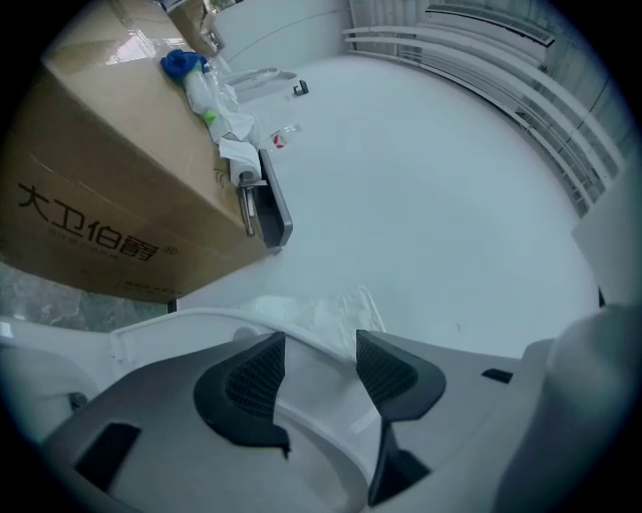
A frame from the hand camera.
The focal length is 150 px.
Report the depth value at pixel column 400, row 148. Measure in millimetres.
473 millimetres.
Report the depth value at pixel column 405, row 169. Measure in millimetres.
442 millimetres.
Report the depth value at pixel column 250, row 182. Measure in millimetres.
313 millimetres.
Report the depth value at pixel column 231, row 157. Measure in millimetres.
261 millimetres.
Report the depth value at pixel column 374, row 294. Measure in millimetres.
355 millimetres.
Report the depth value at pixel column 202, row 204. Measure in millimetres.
204 millimetres.
